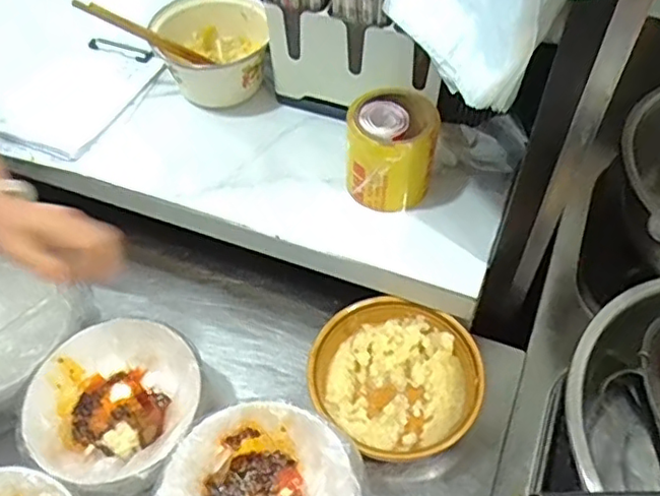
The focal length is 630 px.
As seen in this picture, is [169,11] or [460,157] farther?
[169,11]

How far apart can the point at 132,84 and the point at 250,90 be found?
0.568ft

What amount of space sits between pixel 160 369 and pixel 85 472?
13.4 centimetres

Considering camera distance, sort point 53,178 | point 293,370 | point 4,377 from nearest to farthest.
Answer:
point 4,377 < point 293,370 < point 53,178

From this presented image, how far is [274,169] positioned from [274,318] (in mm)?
181

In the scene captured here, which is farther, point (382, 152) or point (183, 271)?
point (183, 271)

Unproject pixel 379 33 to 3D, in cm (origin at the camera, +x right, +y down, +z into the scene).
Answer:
(5.4, -23.5, 69.4)

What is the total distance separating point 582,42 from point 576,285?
1.319ft

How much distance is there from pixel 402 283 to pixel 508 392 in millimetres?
178

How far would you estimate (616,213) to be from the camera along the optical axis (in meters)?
0.76

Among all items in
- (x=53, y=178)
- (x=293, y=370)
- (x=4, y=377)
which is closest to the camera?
(x=4, y=377)

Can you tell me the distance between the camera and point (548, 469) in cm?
63.9

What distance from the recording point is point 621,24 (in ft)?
1.48

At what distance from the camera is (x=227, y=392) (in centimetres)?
69.9

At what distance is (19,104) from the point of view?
0.82 m

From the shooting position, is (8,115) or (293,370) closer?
(293,370)

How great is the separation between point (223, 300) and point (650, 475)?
0.49 meters

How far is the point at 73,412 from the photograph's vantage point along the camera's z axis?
0.66 metres

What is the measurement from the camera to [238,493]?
0.60m

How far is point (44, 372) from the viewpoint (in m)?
0.64

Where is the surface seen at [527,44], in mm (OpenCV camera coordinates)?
(137, -141, 439)

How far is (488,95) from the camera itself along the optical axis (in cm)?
47.0

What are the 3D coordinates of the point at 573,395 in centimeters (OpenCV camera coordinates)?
(20.6, 12.5, 53.6)
